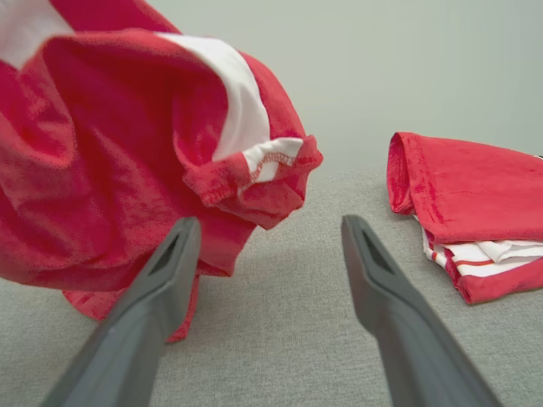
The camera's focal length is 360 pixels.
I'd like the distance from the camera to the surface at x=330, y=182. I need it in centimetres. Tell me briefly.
45.5 cm or so.
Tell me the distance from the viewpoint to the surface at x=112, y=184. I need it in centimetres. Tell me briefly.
Approximately 18.4 cm.
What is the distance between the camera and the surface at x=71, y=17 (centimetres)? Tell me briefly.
About 16.6 cm from the camera.
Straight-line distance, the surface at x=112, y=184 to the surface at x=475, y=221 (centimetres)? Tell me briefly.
It's about 28.0 cm.
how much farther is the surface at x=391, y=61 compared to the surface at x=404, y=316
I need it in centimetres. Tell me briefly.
63.8 cm, approximately.
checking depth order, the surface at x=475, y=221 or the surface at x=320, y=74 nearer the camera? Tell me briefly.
Should be the surface at x=475, y=221.
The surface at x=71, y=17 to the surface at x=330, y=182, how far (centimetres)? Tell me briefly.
34.3 cm or so.
